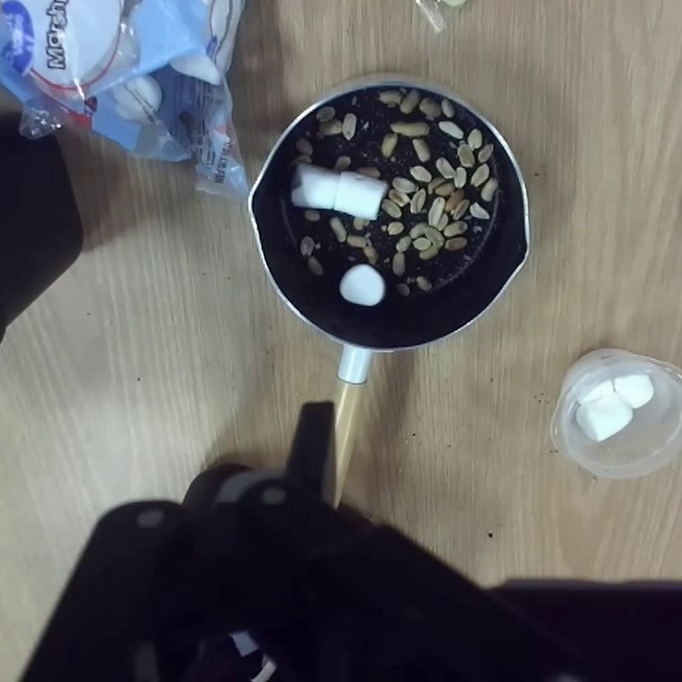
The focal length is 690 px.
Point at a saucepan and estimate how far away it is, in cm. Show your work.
Pixel: (388, 129)
Opposite edges: (326, 95), (455, 332)
Apparent span = √((455 − 326)² + (332 − 95)²) = 270 px
True span ≈ 17.6 cm
Distance = focal length × true span / apparent span = 690 × 17.6 / 270 = 45.0 cm
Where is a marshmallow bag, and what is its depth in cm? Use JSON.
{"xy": [111, 67], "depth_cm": 36.9}
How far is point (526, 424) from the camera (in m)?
0.566
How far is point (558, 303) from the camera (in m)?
0.520
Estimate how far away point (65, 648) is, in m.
0.081
